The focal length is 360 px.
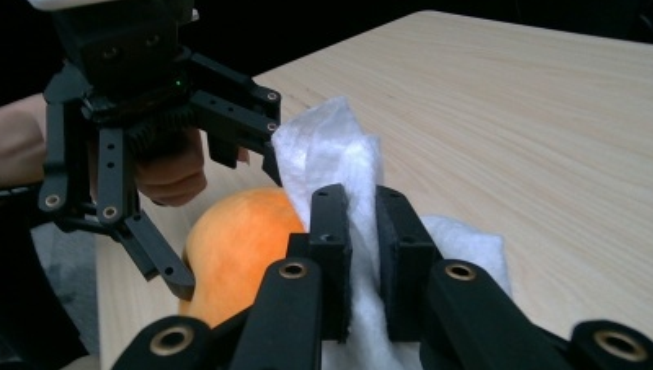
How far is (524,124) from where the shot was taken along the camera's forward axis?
0.332 meters

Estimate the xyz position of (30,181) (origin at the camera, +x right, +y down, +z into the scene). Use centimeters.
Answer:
(-21.3, -0.2, 24.9)

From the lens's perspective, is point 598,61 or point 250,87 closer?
point 250,87

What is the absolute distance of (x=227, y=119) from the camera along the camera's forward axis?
17.9 centimetres

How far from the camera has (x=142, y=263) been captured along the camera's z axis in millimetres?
135

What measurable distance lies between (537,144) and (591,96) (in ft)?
0.323

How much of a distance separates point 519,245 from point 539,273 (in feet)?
0.073

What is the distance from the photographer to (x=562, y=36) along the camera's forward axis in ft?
1.511

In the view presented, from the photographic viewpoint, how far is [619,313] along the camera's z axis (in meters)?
0.189

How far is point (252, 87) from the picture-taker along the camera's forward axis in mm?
192

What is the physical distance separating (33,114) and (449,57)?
0.454m

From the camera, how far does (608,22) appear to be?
133.4cm

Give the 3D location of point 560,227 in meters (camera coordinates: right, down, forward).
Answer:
(0.156, 0.028, 0.238)

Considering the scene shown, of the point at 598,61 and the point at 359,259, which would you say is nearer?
the point at 359,259

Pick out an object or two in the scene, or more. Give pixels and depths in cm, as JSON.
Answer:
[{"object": "white wipe", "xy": [333, 152], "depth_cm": 11.5}]

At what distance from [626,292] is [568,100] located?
0.724 ft

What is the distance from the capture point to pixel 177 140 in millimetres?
209

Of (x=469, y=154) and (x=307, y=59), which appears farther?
(x=307, y=59)
